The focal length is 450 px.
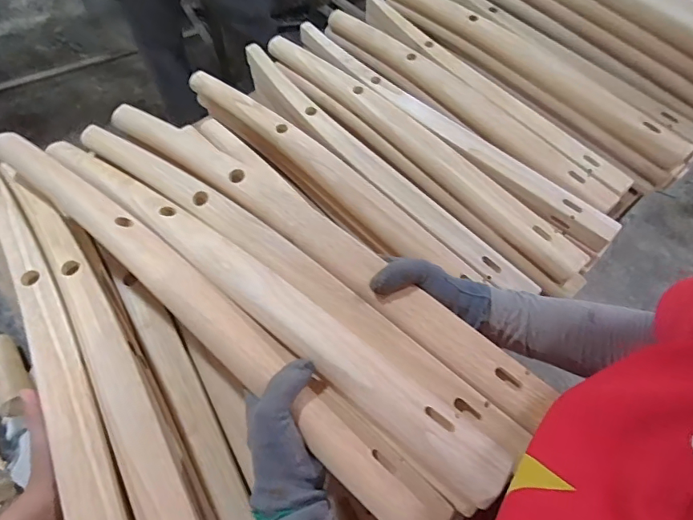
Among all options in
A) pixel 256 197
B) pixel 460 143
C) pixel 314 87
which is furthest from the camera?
pixel 314 87

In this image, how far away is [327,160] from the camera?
0.64 metres

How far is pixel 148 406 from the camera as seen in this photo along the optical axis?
41.2 centimetres

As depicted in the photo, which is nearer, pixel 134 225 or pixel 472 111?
pixel 134 225

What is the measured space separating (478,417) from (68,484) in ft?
1.17

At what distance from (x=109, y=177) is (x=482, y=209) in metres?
0.47

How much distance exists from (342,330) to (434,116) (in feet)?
1.37

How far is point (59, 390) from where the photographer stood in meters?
0.42

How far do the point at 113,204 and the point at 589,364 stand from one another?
0.51 metres

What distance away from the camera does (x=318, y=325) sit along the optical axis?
0.42m

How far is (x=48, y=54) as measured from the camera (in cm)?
213.5

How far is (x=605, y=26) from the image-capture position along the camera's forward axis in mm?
746

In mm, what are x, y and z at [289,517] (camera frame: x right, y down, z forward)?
(-43, 195, 343)

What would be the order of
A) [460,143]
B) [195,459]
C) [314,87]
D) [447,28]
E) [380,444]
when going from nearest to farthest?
[380,444]
[195,459]
[460,143]
[314,87]
[447,28]

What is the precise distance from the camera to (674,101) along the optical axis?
2.347 feet

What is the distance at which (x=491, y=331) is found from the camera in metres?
0.45

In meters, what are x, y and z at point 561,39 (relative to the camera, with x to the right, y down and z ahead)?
(0.376, -0.384, 0.792)

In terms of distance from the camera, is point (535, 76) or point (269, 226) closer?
point (269, 226)

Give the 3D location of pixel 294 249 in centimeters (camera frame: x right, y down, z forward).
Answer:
(-5.4, -1.0, 47.1)

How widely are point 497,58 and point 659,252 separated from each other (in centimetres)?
132.4

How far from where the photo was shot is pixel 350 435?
0.38 metres

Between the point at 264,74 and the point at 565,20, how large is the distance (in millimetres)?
528

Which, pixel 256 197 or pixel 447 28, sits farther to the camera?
pixel 447 28
